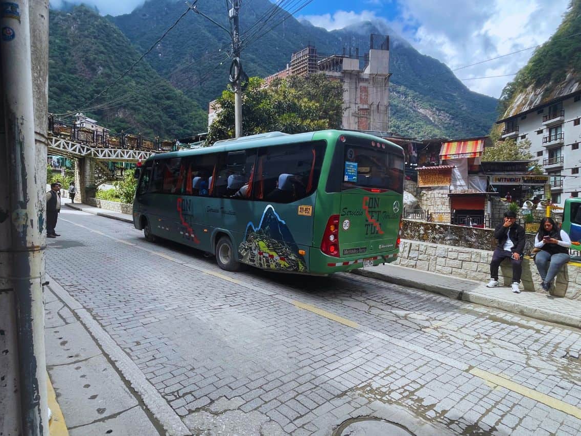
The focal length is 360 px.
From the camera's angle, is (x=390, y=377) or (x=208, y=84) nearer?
(x=390, y=377)

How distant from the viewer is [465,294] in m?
6.79

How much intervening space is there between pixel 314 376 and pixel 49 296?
471cm

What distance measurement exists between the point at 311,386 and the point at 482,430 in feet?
4.74

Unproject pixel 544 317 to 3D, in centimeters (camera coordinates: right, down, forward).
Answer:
(402, 158, 578)

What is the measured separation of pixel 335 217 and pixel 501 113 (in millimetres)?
67353

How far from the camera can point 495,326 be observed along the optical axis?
17.8 ft

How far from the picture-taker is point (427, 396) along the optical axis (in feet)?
11.1

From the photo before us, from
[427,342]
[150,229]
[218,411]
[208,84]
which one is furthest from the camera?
[208,84]

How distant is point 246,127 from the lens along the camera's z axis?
21.1m

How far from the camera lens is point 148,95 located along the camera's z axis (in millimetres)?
52737

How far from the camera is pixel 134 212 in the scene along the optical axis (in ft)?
42.0

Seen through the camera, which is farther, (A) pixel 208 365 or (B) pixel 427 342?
(B) pixel 427 342

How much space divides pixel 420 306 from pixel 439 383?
9.00 feet

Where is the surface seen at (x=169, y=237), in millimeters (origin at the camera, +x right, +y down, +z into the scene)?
(-3519, 578, 10516)

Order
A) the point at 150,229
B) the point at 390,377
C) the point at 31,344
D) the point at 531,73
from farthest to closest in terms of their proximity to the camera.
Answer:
1. the point at 531,73
2. the point at 150,229
3. the point at 390,377
4. the point at 31,344

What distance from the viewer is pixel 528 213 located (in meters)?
21.8

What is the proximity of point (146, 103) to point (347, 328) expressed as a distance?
5538 cm

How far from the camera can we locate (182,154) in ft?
32.8

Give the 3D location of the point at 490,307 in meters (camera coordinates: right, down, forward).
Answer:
(3.51, 1.57, 6.39)

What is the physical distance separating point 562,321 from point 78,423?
6452mm

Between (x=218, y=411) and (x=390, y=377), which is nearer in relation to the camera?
(x=218, y=411)

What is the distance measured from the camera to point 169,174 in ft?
34.8
